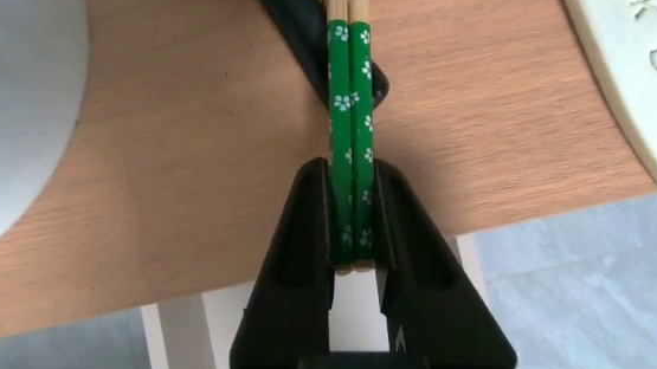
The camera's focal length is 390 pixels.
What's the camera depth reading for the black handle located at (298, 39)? 14.7 centimeters.
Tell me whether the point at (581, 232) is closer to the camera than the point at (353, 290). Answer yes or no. No.
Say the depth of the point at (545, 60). 15.4 centimeters.
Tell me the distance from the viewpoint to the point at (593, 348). 85.5 centimeters.
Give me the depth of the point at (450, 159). 15.1 centimeters.
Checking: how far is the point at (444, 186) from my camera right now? 15.1 centimeters.
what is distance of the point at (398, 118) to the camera 15.1 centimeters.
